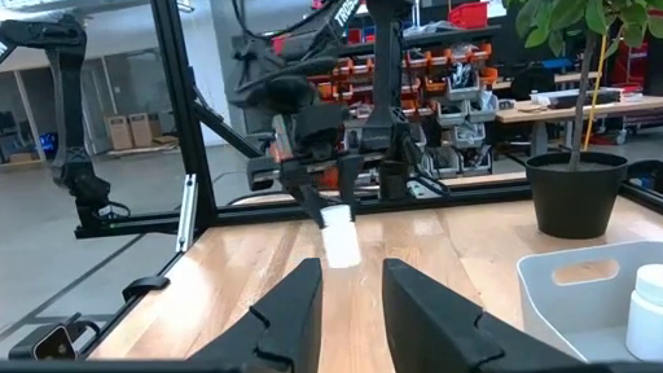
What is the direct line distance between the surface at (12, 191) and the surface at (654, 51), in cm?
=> 636.1
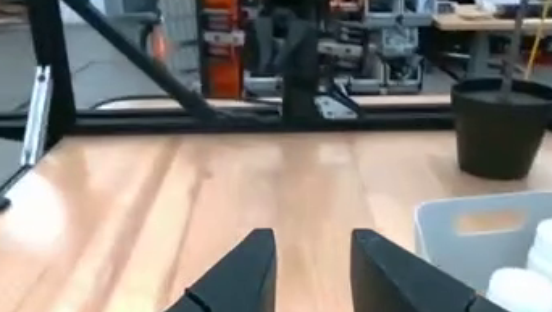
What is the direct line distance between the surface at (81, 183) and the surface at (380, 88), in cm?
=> 193.7
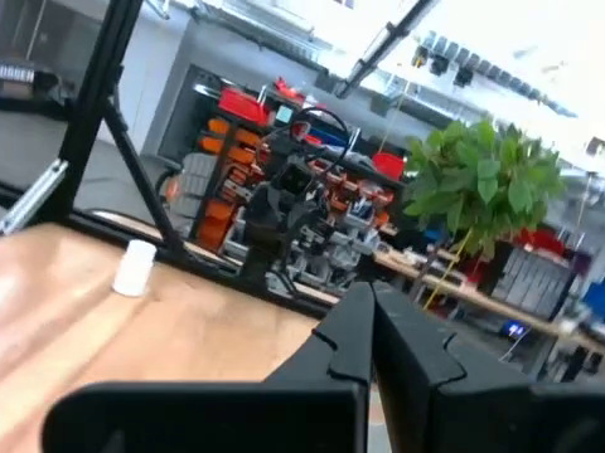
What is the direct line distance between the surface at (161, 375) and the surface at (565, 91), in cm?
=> 427.4
